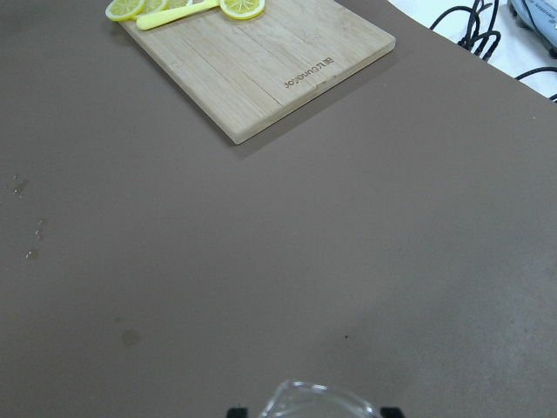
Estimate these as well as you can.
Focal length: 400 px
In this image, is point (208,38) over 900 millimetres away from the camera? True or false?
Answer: False.
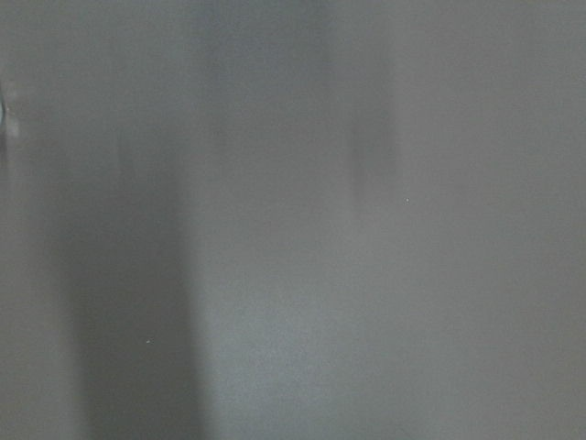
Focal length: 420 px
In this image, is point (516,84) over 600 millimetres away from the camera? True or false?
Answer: False.
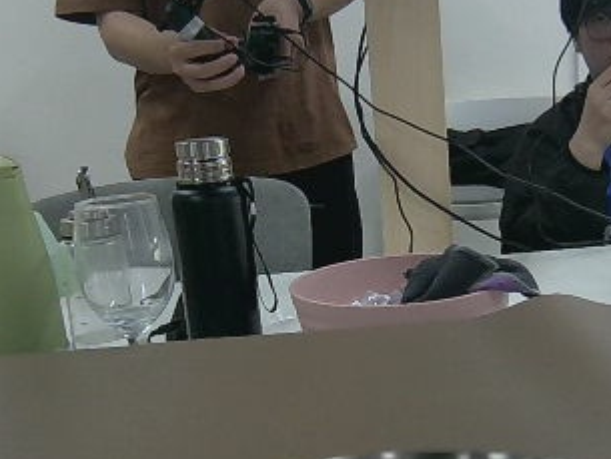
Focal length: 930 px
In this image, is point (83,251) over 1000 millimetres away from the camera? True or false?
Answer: False.
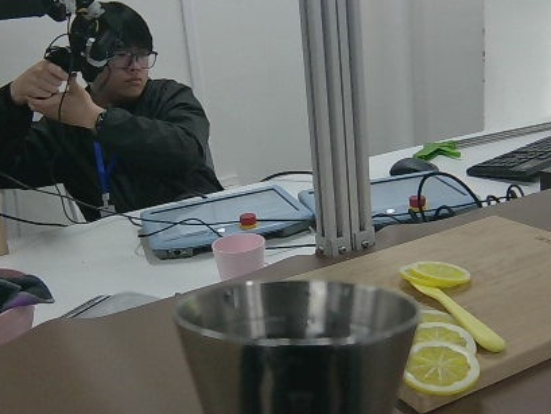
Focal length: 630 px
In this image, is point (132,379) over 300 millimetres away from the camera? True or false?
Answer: True.
